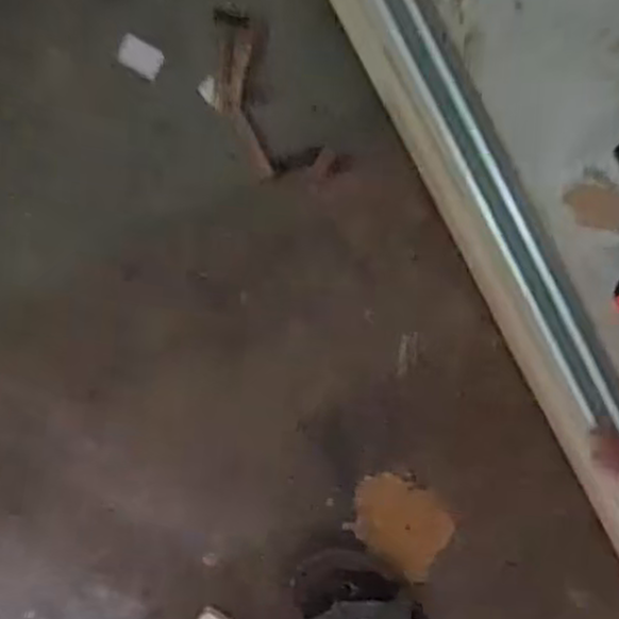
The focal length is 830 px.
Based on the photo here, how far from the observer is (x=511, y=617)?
37.95 inches

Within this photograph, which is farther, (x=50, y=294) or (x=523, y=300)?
(x=50, y=294)

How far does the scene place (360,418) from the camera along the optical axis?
89.8 cm

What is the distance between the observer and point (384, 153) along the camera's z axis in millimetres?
888

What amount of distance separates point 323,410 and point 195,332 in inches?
6.40

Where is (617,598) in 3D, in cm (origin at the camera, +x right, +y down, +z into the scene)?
(35.3, 33.1, 93.1)

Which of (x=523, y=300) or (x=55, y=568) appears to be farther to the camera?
(x=55, y=568)

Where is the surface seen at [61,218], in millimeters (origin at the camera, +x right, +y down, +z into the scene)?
(-263, -96, 888)

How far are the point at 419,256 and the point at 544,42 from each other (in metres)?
0.24

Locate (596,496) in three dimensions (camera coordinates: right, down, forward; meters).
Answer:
(0.320, 0.209, 0.914)

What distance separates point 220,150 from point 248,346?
0.21 meters

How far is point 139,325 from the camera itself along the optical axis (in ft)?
2.95

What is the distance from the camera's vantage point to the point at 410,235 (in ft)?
2.92

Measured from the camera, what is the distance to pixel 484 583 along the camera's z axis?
96.3 centimetres

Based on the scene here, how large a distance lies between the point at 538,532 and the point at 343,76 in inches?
21.96

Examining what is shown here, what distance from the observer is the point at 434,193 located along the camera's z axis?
0.87 metres

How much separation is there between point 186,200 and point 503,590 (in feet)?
1.90

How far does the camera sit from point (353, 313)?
34.61 inches

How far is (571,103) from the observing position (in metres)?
0.80

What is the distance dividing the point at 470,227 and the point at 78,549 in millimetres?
534

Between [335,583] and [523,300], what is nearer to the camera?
[523,300]
